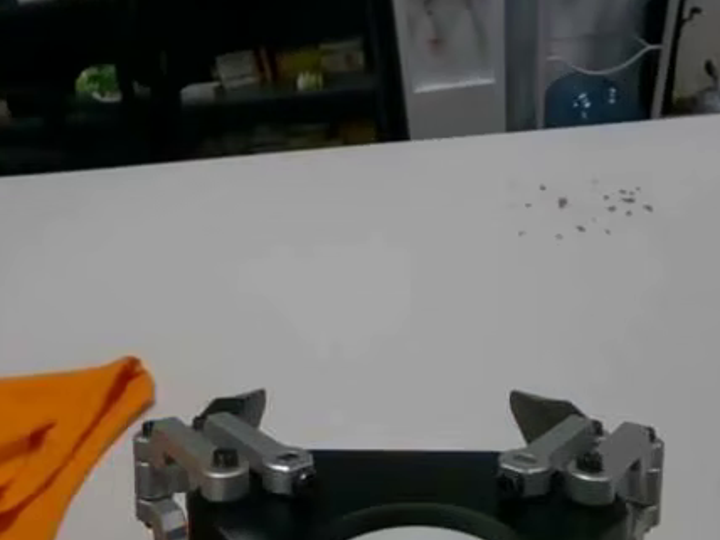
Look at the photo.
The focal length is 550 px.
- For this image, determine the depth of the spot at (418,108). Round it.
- Its depth is about 166 centimetres.
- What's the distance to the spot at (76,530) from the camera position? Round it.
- 32 centimetres.
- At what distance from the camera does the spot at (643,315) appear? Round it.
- Close to 37 centimetres.
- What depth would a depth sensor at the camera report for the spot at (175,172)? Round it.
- Looks like 68 centimetres.
